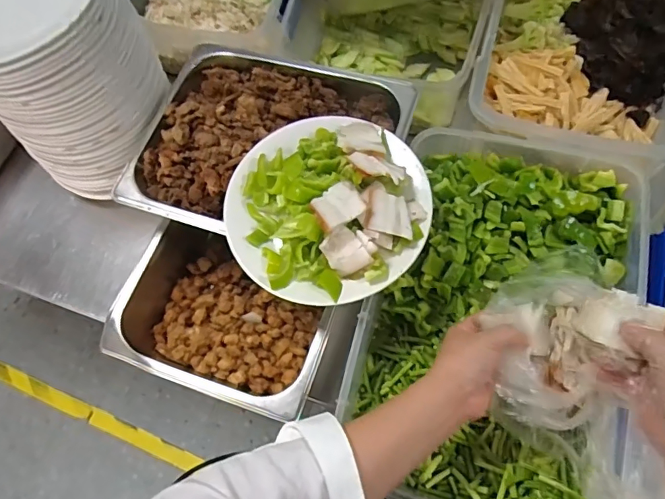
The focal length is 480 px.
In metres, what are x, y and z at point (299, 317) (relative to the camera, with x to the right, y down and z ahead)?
(-0.043, 0.088, 0.631)

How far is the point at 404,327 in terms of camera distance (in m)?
0.58

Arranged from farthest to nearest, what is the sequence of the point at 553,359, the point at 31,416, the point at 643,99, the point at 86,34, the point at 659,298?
the point at 31,416 > the point at 643,99 > the point at 86,34 > the point at 659,298 > the point at 553,359

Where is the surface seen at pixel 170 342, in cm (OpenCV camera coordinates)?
(-20.3, 11.6, 61.0)

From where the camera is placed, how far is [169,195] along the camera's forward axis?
579mm

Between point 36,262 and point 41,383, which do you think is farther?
point 41,383

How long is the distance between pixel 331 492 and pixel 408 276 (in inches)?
11.18

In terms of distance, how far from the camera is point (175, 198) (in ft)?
1.90

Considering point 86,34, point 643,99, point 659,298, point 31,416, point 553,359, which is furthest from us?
point 31,416

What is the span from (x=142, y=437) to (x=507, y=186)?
51.30 inches

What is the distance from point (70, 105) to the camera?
0.61m

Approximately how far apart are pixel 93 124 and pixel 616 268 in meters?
0.67

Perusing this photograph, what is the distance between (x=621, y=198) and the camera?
0.55m

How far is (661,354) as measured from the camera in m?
0.38

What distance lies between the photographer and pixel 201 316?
0.64 m

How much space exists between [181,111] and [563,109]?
1.639 ft

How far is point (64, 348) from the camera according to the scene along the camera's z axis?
1.58 meters

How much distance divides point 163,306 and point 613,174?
592 millimetres

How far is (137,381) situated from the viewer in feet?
4.63

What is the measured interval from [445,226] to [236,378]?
0.31m

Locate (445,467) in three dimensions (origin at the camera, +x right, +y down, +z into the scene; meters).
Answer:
(0.119, 0.229, 0.509)

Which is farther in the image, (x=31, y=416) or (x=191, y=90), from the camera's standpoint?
(x=31, y=416)
